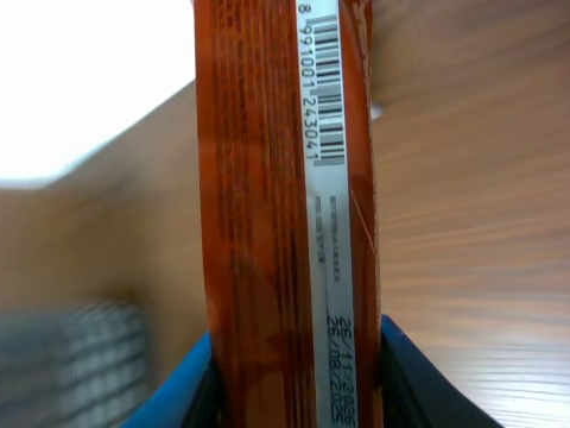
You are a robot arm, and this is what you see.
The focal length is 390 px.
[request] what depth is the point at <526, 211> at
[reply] 10.7 inches
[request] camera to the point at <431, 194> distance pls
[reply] 12.4 inches
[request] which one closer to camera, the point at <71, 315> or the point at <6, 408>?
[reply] the point at <6, 408>
